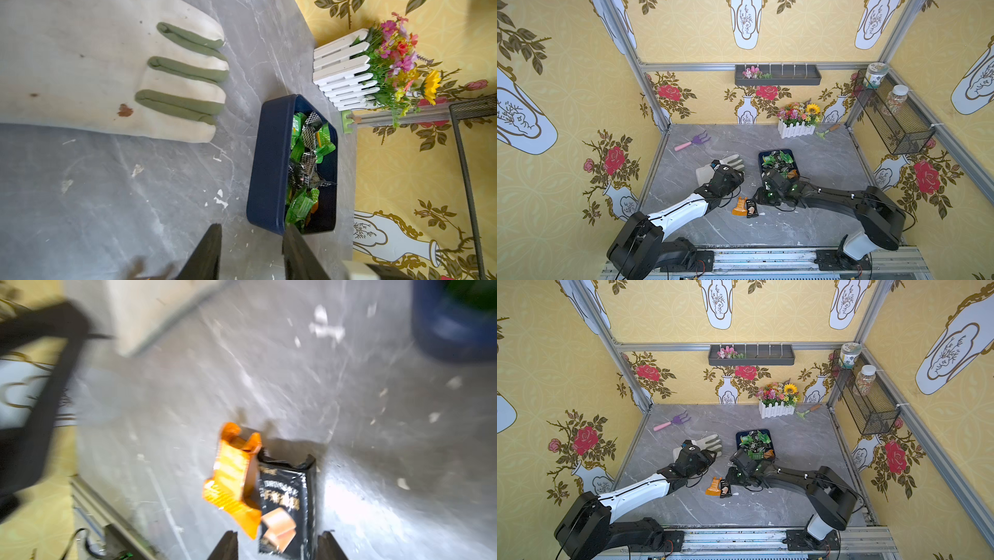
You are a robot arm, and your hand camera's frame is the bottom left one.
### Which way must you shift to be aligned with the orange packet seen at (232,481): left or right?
left

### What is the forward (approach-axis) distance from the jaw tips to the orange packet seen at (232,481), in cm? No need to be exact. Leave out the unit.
7

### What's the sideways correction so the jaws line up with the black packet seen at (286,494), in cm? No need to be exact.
right by 1

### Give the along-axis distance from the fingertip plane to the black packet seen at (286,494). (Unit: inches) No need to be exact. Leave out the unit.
2

